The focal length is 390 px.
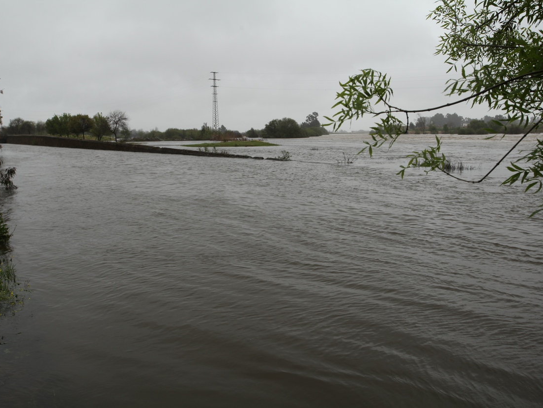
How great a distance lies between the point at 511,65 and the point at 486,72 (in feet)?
3.55

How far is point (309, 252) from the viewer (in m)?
8.29

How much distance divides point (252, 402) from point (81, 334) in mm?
2516

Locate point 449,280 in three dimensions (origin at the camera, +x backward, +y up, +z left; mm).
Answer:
(-6591, -1306, -3061)

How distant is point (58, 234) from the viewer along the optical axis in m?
9.76

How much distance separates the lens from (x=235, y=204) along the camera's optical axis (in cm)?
1392

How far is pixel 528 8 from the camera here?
13.9ft

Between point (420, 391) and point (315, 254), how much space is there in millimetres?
4382

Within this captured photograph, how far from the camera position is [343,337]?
4897 mm

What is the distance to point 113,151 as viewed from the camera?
47561 millimetres

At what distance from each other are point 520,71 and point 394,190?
45.5 feet

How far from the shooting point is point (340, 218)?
11.5 m

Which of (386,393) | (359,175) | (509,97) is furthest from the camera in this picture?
(359,175)

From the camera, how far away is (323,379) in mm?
4091

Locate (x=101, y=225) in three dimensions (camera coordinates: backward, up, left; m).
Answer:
(-10.78, -0.58, 4.62)

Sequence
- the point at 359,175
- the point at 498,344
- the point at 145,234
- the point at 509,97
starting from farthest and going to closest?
the point at 359,175 > the point at 145,234 > the point at 498,344 > the point at 509,97

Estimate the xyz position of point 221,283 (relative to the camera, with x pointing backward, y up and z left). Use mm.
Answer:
(-6677, -1359, 853)

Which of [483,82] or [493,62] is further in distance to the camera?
[493,62]

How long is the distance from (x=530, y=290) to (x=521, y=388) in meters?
2.78

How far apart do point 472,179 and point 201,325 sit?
1923cm

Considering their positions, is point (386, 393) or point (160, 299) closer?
point (386, 393)

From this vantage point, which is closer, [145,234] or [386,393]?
[386,393]

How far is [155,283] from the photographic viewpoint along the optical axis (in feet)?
22.0
